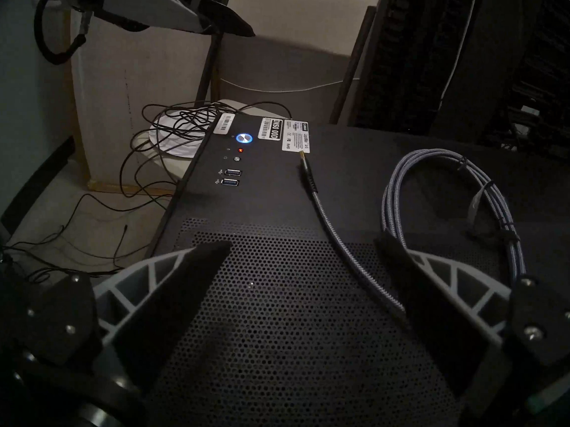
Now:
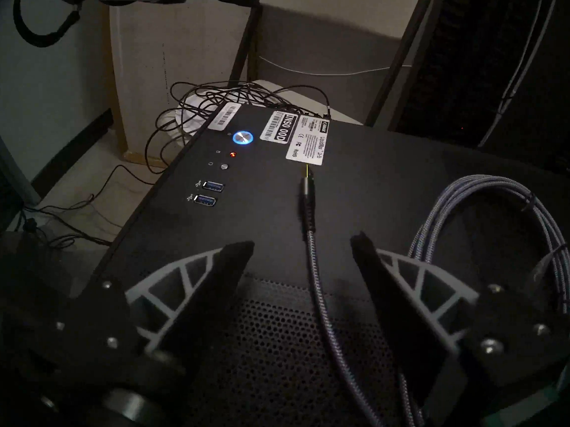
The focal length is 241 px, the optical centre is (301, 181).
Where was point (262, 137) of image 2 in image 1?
[260, 137]
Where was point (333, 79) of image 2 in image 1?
[291, 95]
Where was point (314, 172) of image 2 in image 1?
[307, 156]
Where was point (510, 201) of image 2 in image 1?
[449, 166]
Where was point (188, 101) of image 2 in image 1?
[161, 122]
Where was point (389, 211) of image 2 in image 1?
[364, 178]
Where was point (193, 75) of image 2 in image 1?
[157, 98]
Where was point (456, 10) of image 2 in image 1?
[395, 26]
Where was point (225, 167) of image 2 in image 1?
[237, 159]
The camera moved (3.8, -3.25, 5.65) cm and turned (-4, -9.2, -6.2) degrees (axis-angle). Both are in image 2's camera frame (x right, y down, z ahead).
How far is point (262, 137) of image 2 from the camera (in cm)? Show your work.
Match in image 1: (260, 137)
Lens distortion: small
With the camera's turn undone = (260, 137) rotated by (4, 9.2, 6.2) degrees = (305, 118)
Parallax in x = 305 - 262 = 43 px
Pixels from centre = 305 - 301 = 4 px
Depth = (focal length * move right - pixels from centre * move ahead) / parallax = (241 * 3.8 - 4 * 5.65) / 43 = (915.8 - 22.6) / 43 = 893.2 / 43 = 20.8 cm
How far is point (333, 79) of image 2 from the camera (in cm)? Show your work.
Match in image 1: (291, 95)
Lens distortion: small
With the camera's turn undone = (291, 95) rotated by (4, 9.2, 6.2) degrees = (341, 76)
Parallax in x = 341 - 333 = 8 px, too small to triangulate
Depth: about 102.6 cm
